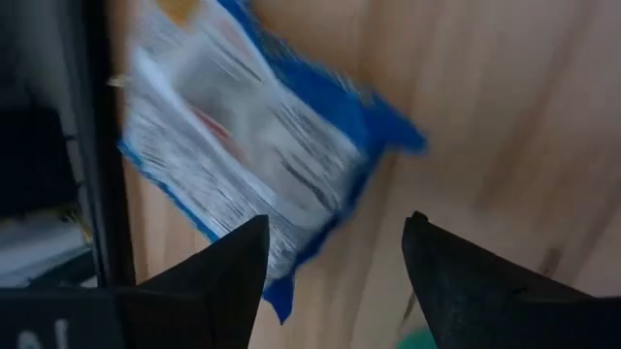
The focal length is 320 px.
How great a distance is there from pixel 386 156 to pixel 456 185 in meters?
0.029

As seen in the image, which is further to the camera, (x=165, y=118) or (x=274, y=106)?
(x=165, y=118)

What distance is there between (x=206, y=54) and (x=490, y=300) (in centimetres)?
11.5

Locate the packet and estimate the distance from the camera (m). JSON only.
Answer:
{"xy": [243, 136], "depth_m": 0.112}

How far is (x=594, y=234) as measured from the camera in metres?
0.104

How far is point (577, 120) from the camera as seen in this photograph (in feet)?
0.322

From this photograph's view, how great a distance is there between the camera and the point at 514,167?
0.109 meters

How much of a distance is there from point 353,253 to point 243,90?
0.291 ft

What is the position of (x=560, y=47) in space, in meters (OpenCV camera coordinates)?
(0.076, -0.040, 0.096)

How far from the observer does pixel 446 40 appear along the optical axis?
0.360 ft

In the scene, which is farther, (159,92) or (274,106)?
(159,92)

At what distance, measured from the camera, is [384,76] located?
0.122 meters

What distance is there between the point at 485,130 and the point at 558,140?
0.85 inches

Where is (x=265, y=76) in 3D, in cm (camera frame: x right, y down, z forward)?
(-1.6, -3.4, 10.5)

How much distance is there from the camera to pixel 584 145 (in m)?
0.099

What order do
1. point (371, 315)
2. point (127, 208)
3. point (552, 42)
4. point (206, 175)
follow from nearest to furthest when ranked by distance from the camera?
1. point (552, 42)
2. point (206, 175)
3. point (371, 315)
4. point (127, 208)

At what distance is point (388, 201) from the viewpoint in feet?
0.441

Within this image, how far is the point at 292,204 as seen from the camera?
0.367 feet
